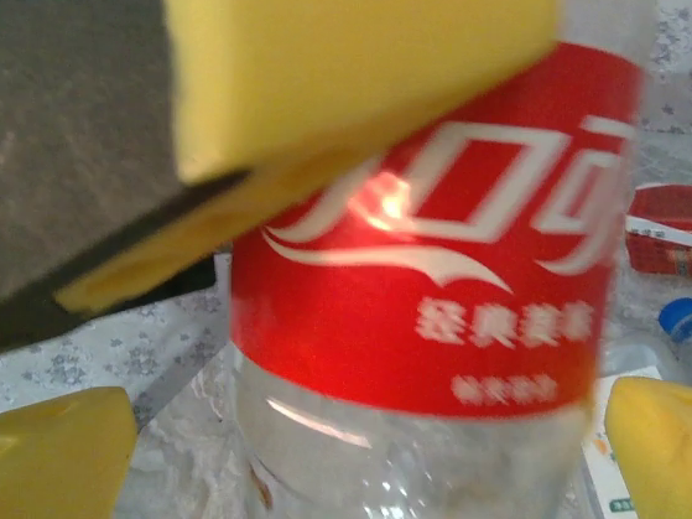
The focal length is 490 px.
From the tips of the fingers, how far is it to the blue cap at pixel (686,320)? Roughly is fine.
33cm.
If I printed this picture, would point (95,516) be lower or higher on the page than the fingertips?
Lower.
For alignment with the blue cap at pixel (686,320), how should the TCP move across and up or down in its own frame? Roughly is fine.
Right by 22cm / down by 13cm.
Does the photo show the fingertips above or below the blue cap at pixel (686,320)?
Below.
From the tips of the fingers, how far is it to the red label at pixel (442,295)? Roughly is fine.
5cm.
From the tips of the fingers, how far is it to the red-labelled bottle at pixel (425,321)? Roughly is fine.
5cm.
